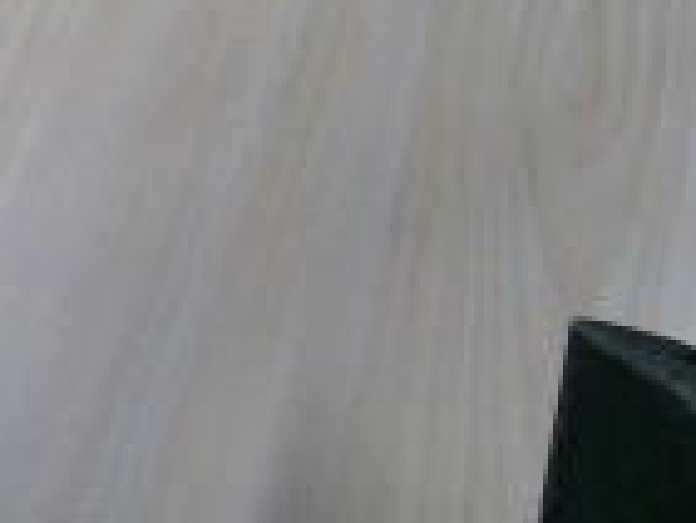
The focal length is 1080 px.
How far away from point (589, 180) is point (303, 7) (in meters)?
0.08

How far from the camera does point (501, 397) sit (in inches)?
7.89

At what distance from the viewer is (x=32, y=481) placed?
17.9 centimetres

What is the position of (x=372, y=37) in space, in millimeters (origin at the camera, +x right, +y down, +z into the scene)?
(5, -52, 259)

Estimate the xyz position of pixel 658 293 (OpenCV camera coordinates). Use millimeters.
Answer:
(57, 7, 218)

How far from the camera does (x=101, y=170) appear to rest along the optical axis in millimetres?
227

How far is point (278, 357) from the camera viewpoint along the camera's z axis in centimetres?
20.1

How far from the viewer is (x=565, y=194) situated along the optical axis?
0.763 ft

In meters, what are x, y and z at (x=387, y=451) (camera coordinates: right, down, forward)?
(0.006, 0.033, 0.191)

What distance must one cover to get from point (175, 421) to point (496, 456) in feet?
0.18

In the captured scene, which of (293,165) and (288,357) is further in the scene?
(293,165)

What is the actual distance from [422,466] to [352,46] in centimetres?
10.9

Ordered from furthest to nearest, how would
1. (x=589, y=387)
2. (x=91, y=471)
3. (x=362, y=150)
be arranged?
(x=362, y=150) > (x=91, y=471) > (x=589, y=387)

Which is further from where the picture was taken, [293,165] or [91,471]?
[293,165]

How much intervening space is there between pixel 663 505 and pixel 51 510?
0.12m

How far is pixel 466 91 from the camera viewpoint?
249 mm

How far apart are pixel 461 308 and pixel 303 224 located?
0.118ft

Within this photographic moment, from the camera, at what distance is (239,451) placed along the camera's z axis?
0.19m

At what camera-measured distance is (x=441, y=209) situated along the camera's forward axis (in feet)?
0.75

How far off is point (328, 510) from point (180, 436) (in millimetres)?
29

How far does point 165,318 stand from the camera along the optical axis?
0.20m

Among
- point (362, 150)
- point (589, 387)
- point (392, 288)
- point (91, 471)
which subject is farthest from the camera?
point (362, 150)
